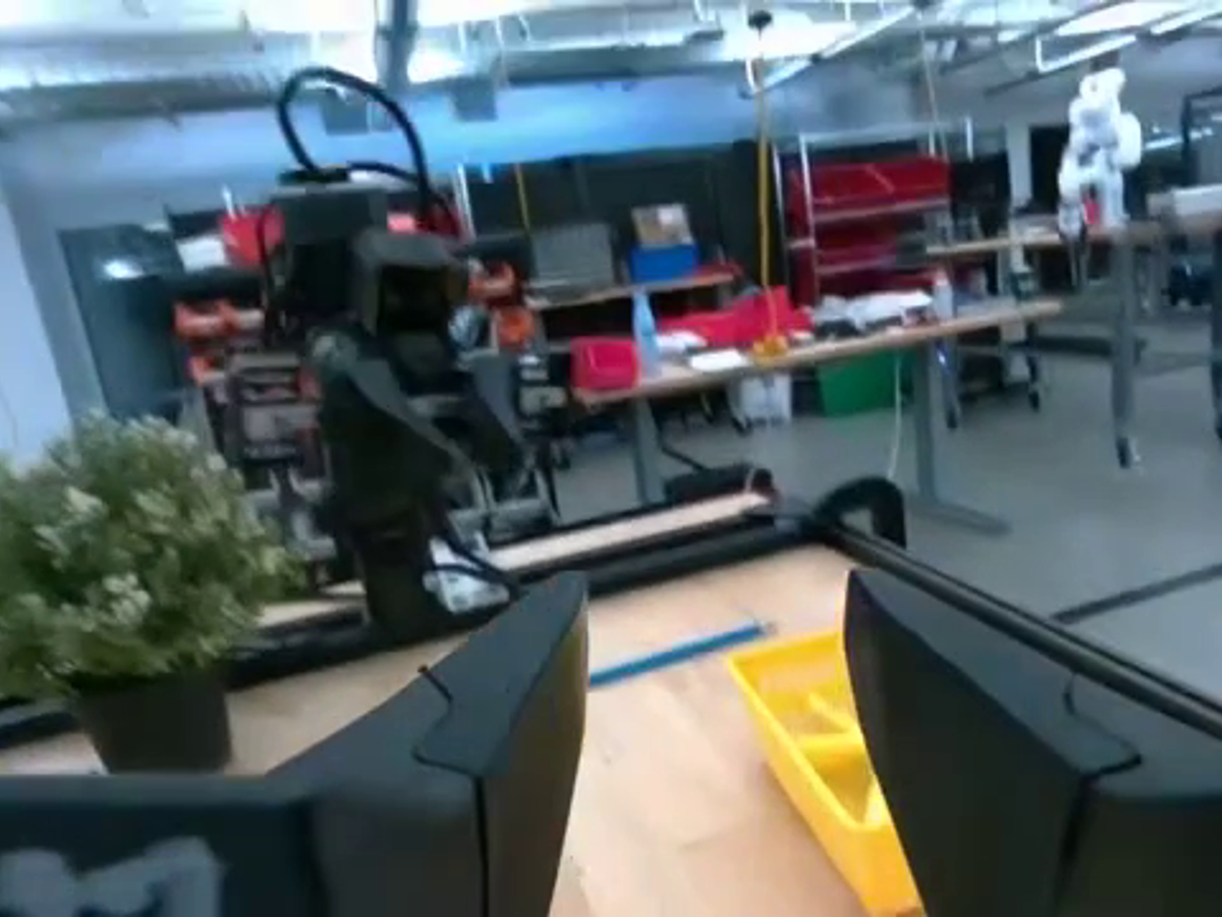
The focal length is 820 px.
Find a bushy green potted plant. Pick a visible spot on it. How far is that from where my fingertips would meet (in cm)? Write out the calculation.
Where the fingertips would meet: at (716, 600), depth ≈ 10.9 cm
Bushy green potted plant: at (108, 559), depth ≈ 42.9 cm
Ahead = object depth − fingertip depth = 42.9 − 10.9 = 32.0 cm
Right of the fingertips ≈ -29.0 cm
Down from the fingertips ≈ 3.3 cm
Total distance = √(ahead² + right² + down²) = √(32.0² + (-29.0)² + 3.3²) = 43.3 cm
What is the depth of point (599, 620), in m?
0.65
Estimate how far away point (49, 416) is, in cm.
443.8
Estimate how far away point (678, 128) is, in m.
5.05
